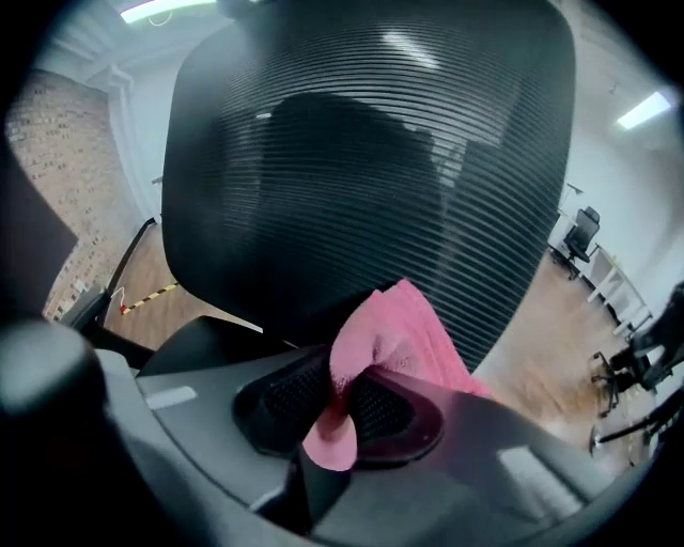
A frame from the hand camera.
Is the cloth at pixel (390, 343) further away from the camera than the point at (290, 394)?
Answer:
Yes
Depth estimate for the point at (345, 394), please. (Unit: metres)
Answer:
0.084
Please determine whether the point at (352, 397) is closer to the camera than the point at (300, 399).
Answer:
No
